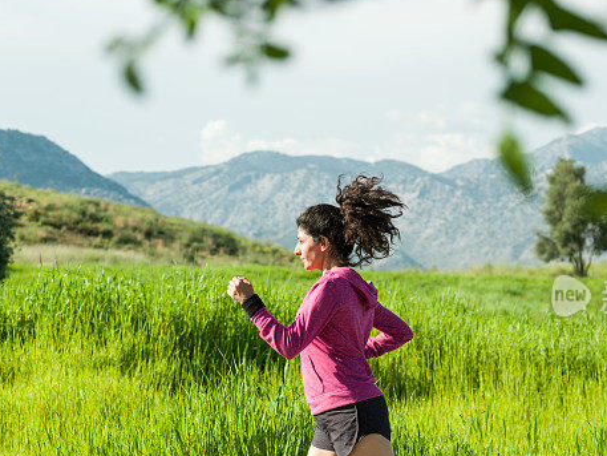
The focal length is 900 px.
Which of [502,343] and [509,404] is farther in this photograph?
[502,343]

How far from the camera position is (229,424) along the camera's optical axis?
19.4 feet

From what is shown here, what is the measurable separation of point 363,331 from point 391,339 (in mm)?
605

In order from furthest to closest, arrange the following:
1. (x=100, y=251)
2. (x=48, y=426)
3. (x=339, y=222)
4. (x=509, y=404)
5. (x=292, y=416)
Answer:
(x=100, y=251) → (x=509, y=404) → (x=48, y=426) → (x=292, y=416) → (x=339, y=222)

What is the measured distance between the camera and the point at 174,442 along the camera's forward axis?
5.86 m

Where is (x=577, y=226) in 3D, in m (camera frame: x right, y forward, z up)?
(19.39, 63.76, 0.07)

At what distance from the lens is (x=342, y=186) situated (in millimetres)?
5123

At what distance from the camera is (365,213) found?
490cm

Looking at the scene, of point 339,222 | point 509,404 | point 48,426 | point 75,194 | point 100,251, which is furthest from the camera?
point 75,194

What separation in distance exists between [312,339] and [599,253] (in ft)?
211

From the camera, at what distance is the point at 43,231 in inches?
1664

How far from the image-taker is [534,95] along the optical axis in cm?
121

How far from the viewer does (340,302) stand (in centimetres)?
446

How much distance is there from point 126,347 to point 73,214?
37483 mm

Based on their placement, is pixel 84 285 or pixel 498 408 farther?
pixel 84 285

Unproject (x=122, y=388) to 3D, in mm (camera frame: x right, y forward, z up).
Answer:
(-1772, 8766, -1577)

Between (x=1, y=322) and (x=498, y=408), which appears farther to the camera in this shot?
(x=1, y=322)

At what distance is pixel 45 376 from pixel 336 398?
18.9 ft

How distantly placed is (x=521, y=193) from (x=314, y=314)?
10.4ft

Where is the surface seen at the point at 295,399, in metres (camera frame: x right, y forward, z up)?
(-0.06, 6.66, -1.28)

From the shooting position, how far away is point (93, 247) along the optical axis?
40385 mm

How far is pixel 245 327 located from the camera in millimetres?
10662

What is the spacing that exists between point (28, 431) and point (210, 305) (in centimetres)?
334
